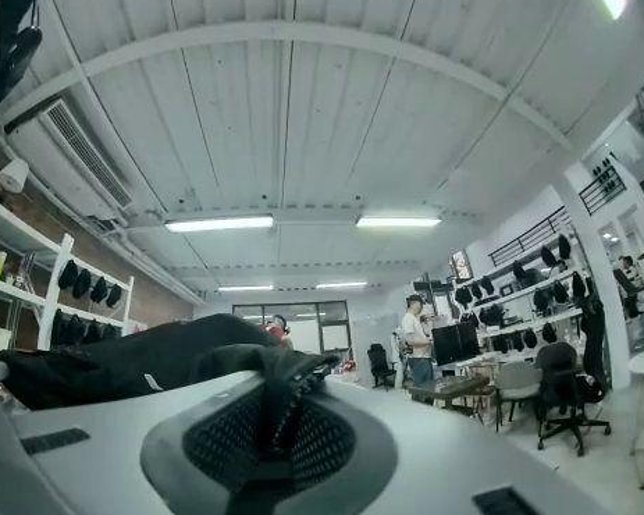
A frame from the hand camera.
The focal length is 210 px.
Q: what depth is the point at (387, 376) at
A: Its depth is about 16.6 ft.
Q: I'd like to know which is nearer the camera: the point at (278, 234) or the point at (137, 107).
A: The point at (137, 107) is closest.
Q: is the point at (374, 373) further away than 10 ft from cam
Write 1 for yes and 0 for no.
A: 1
Q: depth of the point at (466, 235)
A: Close to 13.6 ft.
Q: What depth would a depth sensor at the camera report for the point at (290, 201)?
A: It's roughly 8.5 ft from the lens.
